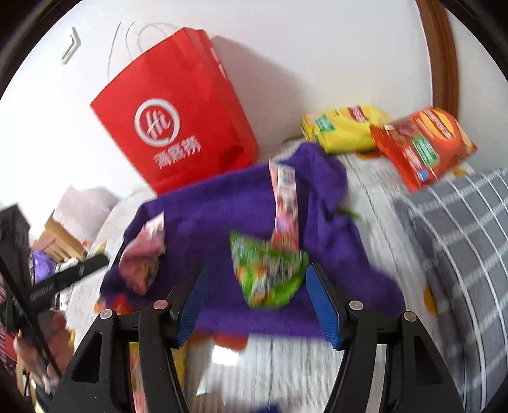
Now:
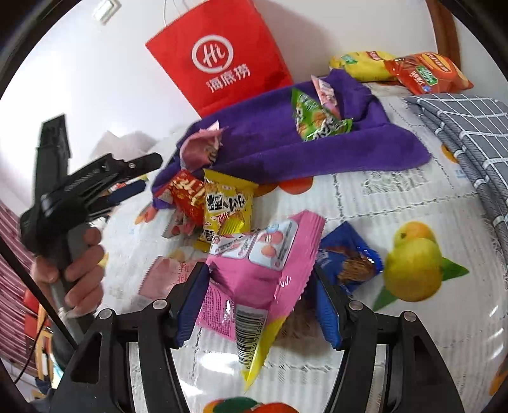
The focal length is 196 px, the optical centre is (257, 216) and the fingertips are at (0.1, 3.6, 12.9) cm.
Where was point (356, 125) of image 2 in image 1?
[317, 256]
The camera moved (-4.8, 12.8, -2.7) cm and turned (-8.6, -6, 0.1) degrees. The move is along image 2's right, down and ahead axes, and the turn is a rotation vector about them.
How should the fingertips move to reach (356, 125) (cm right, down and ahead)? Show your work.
Match in image 1: (317, 256)
Lens distortion: too large to triangulate
Depth ~ 19.7 cm
Right of the camera ~ 12.0 cm
Down from the camera ~ -11.0 cm
Offset = (right, down, depth) - fingertips = (12.0, -11.0, 19.7) - (0.1, 3.6, 12.9) = (11.9, -14.6, 6.8) cm
If I closed now, would that point be between the fingertips? no
